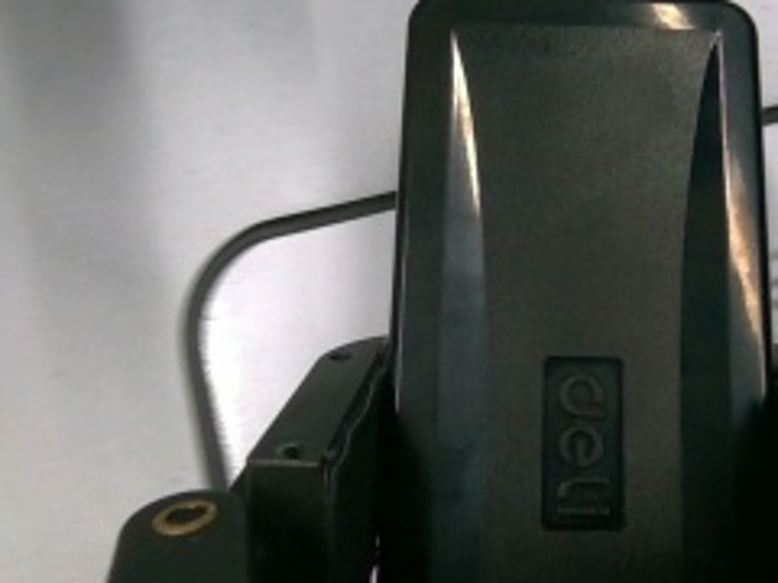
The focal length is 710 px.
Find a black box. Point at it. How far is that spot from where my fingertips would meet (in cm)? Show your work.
Where the fingertips would meet: at (550, 377), depth: about 11.2 cm
Black box: at (581, 351), depth: about 7.9 cm
Ahead = object depth - fingertip depth = 7.9 - 11.2 = -3.3 cm
Right of the fingertips: about 0.1 cm
Down from the fingertips: about -0.5 cm
Straight-line distance = sqrt(ahead^2 + right^2 + down^2) = sqrt((-3.3)^2 + 0.1^2 + (-0.5)^2) = 3.3 cm
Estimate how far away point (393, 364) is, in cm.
8.0
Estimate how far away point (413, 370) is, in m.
0.079
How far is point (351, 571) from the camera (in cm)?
7.0
